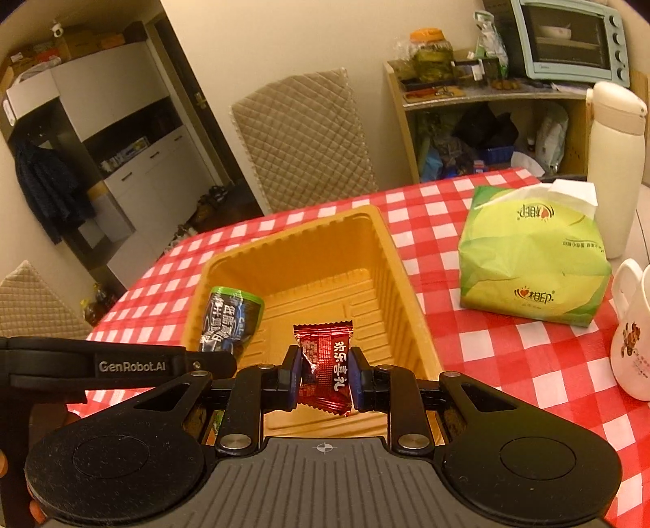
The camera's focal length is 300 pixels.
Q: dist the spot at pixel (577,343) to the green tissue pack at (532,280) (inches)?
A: Somewhere around 3.2in.
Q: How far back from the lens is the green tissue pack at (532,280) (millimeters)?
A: The green tissue pack at (532,280) sits about 194mm away.
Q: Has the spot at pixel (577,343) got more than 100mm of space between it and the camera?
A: Yes.
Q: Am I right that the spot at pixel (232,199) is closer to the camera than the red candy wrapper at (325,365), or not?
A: No.
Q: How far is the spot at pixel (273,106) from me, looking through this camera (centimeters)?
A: Close to 91.0cm.
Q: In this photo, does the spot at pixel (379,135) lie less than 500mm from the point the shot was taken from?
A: No.
